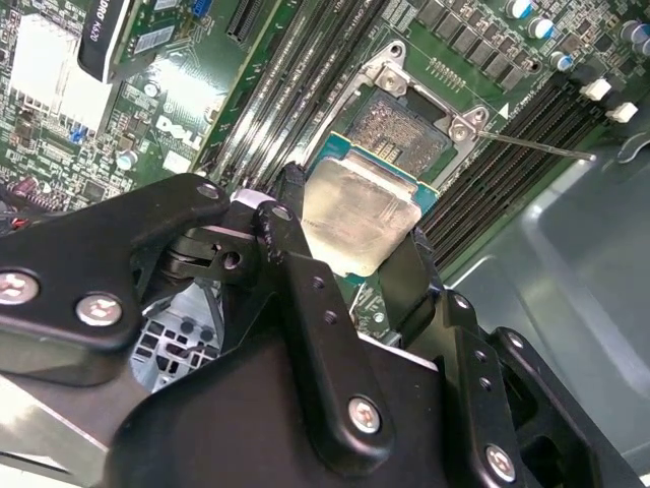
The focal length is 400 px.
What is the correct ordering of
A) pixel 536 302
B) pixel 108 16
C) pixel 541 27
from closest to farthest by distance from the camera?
pixel 108 16 → pixel 541 27 → pixel 536 302

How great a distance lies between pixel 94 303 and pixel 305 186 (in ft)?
0.283

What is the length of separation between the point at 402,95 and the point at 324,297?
152 mm

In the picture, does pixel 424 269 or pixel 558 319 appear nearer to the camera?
pixel 424 269

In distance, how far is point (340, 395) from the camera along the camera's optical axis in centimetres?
6.2

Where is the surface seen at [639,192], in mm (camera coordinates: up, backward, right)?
(23, -186, 148)

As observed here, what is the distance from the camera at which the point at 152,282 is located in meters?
0.094

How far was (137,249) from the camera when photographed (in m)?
0.076

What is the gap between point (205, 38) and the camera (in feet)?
0.629

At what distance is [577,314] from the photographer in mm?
182

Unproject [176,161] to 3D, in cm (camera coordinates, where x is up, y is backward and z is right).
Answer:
(4.6, -22.9, -8.3)

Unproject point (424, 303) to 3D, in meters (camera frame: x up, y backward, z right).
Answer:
(-0.019, -0.123, 0.031)

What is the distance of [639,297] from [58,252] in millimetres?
200

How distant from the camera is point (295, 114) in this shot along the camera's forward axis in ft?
0.688

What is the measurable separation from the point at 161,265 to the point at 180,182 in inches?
0.85

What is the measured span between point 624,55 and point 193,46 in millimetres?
208

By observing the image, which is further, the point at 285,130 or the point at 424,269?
the point at 285,130

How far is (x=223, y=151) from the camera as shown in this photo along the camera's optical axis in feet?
0.722

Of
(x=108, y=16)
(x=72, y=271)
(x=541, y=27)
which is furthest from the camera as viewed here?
(x=541, y=27)

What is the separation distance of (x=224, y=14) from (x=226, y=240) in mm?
137

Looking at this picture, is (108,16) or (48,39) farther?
(48,39)

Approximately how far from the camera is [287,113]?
209 mm

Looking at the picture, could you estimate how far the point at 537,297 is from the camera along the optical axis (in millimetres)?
205
